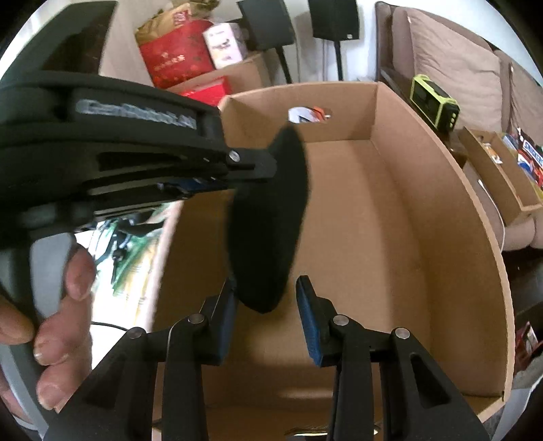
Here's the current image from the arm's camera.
Please report the distance between the lens and the point at x=215, y=96. Give it in cm.
52.8 centimeters

Depth to the point at x=270, y=176, please. Give it in cm.
12.7 centimeters

Estimate how far the point at x=408, y=309 lies from the point at x=270, y=176 in the physical scene. Give it in cm.
18.7 centimeters

Depth check: which is nearer the camera, the point at x=368, y=307 or the point at x=194, y=304?
the point at x=194, y=304

When you look at this picture and think about how far things are from the camera, which would you say is nearer, the point at x=196, y=209 or the point at x=383, y=209?
the point at x=196, y=209

